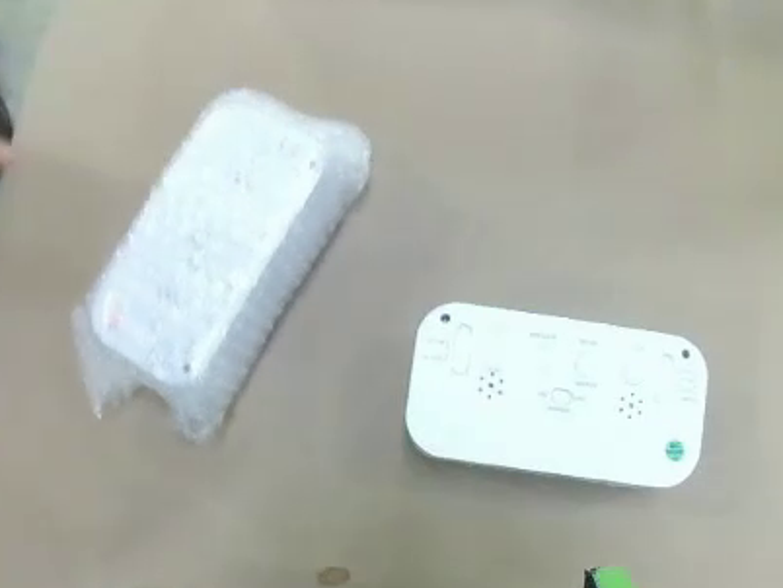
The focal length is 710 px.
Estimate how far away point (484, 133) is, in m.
0.36
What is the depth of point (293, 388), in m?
0.37
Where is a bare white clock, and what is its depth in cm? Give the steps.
Location: (554, 396)
Edge pixels: (546, 473), (568, 321)
Size in the image = √((568 − 546)² + (473 − 321)²) = 154 px
True size ≈ 6.9 cm
Distance = focal length × true size / size in the image = 710 × 6.9 / 154 = 31.8 cm
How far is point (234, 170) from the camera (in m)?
0.33
